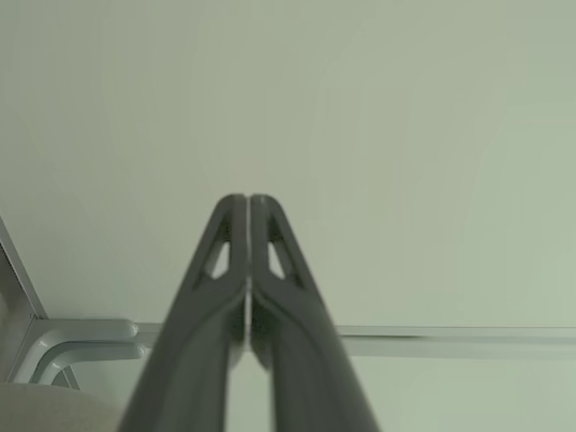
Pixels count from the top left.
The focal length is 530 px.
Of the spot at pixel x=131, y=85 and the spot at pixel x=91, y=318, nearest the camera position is the spot at pixel x=131, y=85.
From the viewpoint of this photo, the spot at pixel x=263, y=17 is 550 mm away.
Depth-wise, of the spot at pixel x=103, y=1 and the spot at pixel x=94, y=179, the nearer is the spot at pixel x=103, y=1.
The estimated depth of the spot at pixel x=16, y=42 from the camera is 558 mm.
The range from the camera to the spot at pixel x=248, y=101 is 615 mm.
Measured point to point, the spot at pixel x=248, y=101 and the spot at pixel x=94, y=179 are 243 mm apart.
